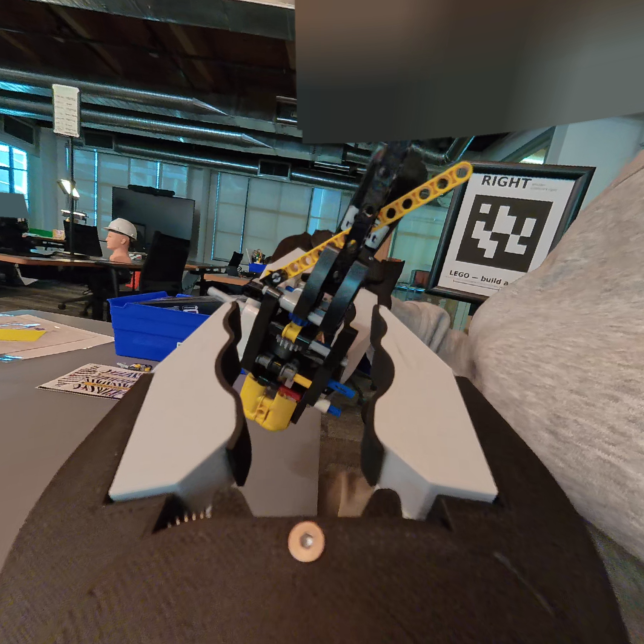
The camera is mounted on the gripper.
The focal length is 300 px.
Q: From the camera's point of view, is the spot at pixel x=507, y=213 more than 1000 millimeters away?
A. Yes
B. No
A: B. No
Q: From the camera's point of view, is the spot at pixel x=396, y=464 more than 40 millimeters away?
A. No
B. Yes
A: B. Yes
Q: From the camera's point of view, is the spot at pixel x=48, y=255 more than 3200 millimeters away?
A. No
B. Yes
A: A. No
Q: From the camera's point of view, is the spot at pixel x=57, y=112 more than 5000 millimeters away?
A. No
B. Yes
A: A. No
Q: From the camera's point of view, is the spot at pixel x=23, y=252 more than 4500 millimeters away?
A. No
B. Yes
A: A. No
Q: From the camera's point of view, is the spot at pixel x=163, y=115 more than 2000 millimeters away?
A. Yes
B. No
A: A. Yes
